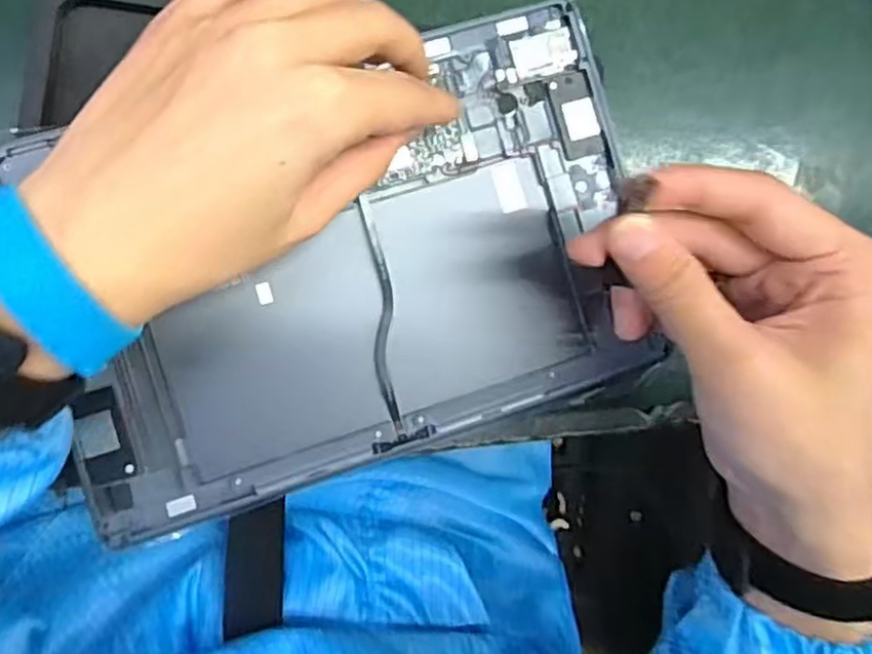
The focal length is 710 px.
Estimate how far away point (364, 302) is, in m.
0.300
